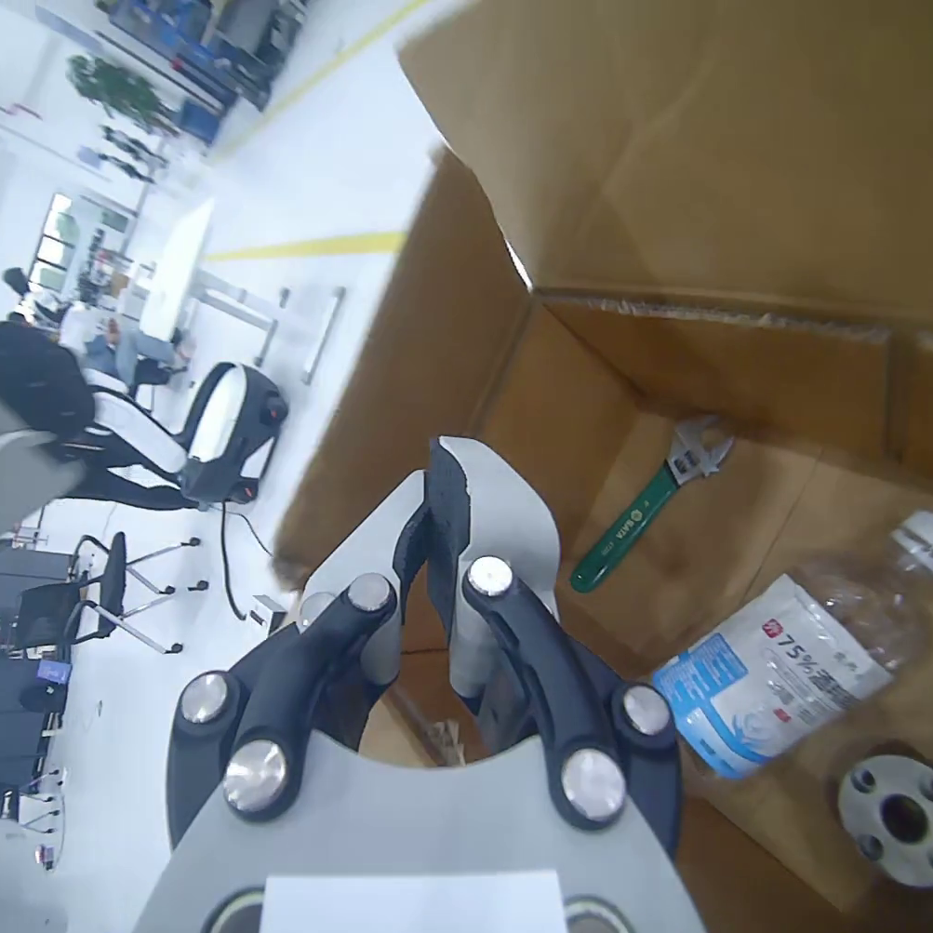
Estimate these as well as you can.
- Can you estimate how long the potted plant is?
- about 3.4 ft
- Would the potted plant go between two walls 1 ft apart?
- no
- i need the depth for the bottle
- about 0.6 ft
